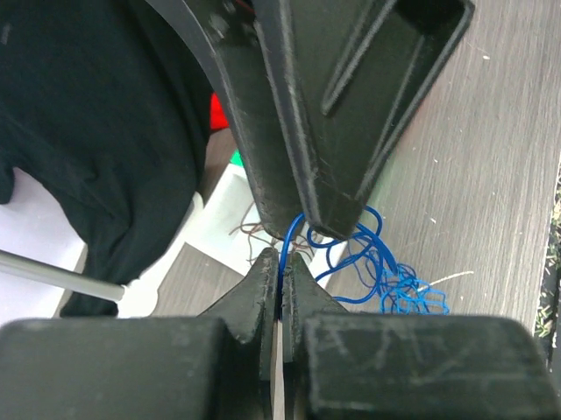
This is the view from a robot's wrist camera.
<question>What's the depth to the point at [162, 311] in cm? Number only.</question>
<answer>56.7</answer>
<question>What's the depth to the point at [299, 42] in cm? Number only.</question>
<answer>9.9</answer>
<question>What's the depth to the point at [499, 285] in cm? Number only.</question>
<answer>38.8</answer>
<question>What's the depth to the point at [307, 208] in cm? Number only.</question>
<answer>10.3</answer>
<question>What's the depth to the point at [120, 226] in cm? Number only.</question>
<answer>60.9</answer>
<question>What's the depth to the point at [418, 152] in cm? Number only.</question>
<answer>48.1</answer>
